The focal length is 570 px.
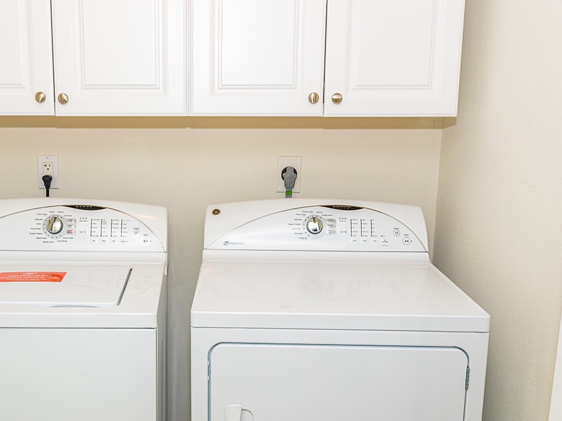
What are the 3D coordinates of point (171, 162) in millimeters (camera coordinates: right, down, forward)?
(-404, -178, 2055)

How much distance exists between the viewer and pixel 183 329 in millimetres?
2144

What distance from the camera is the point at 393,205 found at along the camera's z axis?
1949mm

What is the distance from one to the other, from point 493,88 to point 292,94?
1.86 feet

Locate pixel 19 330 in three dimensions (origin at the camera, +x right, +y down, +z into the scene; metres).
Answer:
(-0.62, 0.29, 1.28)

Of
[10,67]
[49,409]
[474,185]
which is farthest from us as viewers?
[474,185]

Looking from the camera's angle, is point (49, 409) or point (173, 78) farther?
point (173, 78)

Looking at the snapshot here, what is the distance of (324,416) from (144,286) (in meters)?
0.57

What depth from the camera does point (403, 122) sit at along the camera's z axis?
2128 millimetres

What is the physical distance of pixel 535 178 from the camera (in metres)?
1.51

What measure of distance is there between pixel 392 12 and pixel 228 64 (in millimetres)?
481

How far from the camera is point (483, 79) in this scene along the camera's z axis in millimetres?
1792

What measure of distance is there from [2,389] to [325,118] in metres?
1.39

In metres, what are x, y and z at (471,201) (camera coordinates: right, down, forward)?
(0.58, -0.03, 1.88)

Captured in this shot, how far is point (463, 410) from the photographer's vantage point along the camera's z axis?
1.44m

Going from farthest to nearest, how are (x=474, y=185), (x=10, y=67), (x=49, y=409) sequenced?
(x=474, y=185) → (x=10, y=67) → (x=49, y=409)

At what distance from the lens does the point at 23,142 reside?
1978 millimetres

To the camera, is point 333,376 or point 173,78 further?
point 173,78

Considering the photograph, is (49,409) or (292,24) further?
(292,24)

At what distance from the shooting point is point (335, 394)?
1.40m

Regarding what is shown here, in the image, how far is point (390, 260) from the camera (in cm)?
188

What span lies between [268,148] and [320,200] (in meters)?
0.30

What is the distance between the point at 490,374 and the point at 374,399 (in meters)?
0.47
